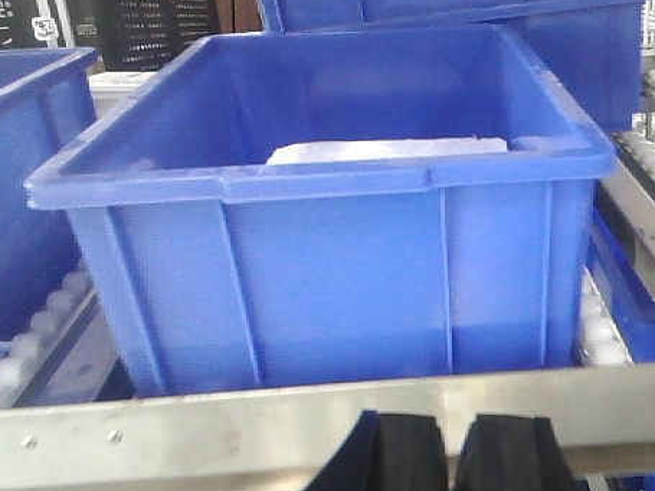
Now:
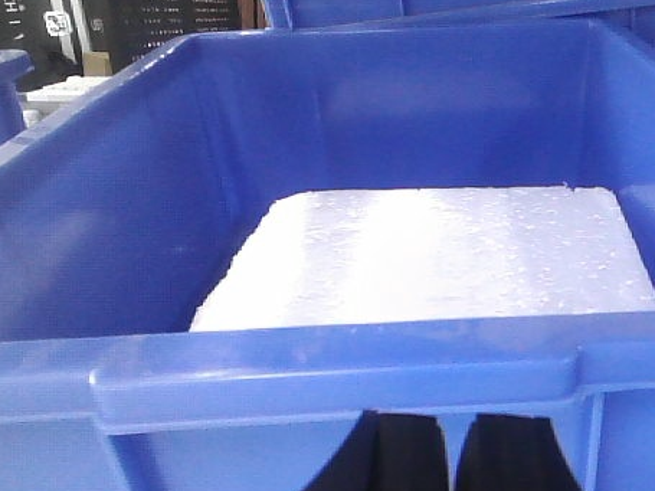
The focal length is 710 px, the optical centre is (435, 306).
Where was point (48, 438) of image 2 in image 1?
[194, 217]
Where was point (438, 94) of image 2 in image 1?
[389, 78]
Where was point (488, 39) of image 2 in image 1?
[424, 38]
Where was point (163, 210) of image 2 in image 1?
[202, 154]
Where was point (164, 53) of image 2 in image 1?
[197, 49]
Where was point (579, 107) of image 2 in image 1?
[490, 86]
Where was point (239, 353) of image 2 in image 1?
[284, 169]
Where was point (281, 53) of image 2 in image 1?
[276, 49]
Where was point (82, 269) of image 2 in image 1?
hidden
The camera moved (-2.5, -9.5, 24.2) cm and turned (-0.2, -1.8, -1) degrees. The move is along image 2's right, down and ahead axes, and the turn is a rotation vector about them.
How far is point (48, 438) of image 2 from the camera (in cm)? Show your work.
Same point in image 1: (194, 217)
Lens distortion: small
Corrected for the turn = (194, 217) rotated by (0.2, 1.8, 1) degrees = (220, 211)
Parallax in y = 211 − 438 = -227 px
Pixels from centre = 211 − 306 = -95 px
Depth = (focal length × move down − pixels from centre × move ahead) / parallax = (710 × (-9.5) − (-95) × 24.2) / (-227) = (-6745 − (-2299)) / (-227) = -4446 / (-227) = 19.6 cm
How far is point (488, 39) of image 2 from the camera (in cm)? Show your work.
Same point in image 1: (424, 38)
Lens distortion: small
Corrected for the turn = (424, 38) rotated by (0.2, 1.8, 1) degrees = (451, 35)
Parallax in x = 451 − 488 = -37 px
Pixels from centre = 451 − 435 = 16 px
Depth = (focal length × move right − pixels from centre × move ahead) / parallax = (710 × (-2.5) − 16 × 24.2) / (-37) = (-1775 − 387.2) / (-37) = -2162.2 / (-37) = 58.4 cm
